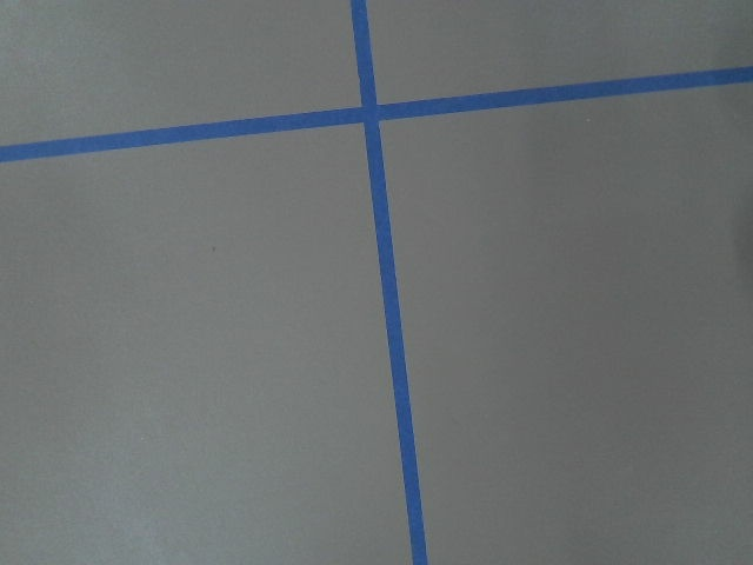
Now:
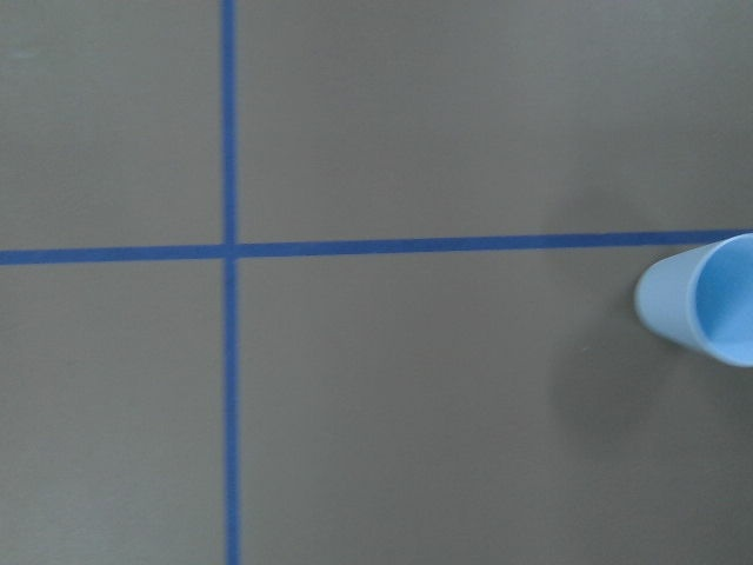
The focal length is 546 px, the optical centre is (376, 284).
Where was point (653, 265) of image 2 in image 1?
out of view
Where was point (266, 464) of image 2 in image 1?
[416, 343]
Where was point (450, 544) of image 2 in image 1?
[619, 413]
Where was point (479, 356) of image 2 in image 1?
[641, 205]
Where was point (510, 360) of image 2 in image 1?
[675, 207]
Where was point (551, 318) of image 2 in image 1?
[718, 155]
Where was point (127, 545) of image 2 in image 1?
[275, 442]
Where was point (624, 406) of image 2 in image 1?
out of view
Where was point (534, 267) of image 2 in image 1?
[697, 99]
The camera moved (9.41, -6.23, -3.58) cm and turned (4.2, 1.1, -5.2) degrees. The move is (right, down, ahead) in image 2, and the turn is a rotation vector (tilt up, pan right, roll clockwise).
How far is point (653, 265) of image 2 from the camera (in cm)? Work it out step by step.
Match in image 1: out of view, so can't triangulate
Depth by eye: about 40.3 cm
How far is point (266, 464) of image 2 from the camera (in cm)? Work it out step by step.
Match in image 1: (416, 343)
Lens distortion: small
With the camera's turn undone = (416, 343) rotated by (-4.2, -1.1, 5.2) degrees = (398, 387)
Disparity in x = 398 - 266 = 132 px
Pixels from centre = 398 - 376 = 22 px
Depth = (focal length * move right - pixels from centre * move ahead) / disparity = (546 * 9.41 - 22 * (-3.58)) / 132 = (5137.86 - (-78.76)) / 132 = 5216.62 / 132 = 39.5 cm
